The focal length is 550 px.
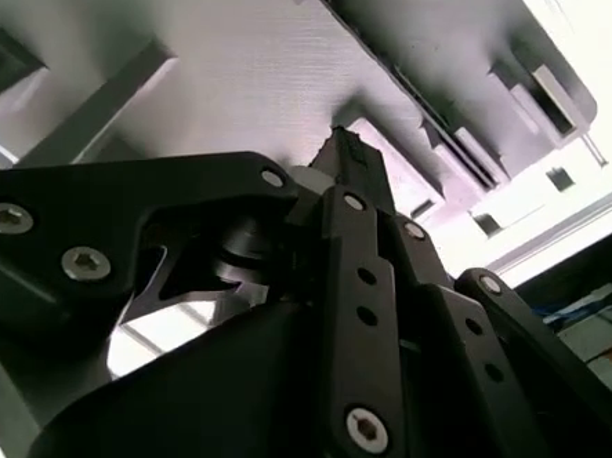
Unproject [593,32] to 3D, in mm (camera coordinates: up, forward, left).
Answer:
(79, 213, -115)

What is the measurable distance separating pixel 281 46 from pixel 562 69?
0.115 m

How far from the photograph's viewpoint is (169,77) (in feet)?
0.744

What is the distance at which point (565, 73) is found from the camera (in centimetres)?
21.8

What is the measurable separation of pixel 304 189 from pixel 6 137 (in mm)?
182

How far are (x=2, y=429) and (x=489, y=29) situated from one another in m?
0.205

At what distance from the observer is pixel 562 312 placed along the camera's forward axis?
1.193 meters

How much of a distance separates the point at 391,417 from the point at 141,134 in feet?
0.663

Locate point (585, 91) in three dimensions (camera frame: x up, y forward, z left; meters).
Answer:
(0.057, 0.222, -0.116)

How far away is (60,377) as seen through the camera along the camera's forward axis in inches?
2.90

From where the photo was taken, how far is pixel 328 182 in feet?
0.457

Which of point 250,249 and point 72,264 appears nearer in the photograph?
point 72,264

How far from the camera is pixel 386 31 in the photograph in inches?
8.35

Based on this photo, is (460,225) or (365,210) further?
(460,225)

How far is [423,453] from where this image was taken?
0.250 ft

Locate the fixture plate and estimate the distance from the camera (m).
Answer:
[214, 37], 0.217 m

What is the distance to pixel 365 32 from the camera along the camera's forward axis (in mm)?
213

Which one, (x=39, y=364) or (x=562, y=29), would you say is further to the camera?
(x=562, y=29)
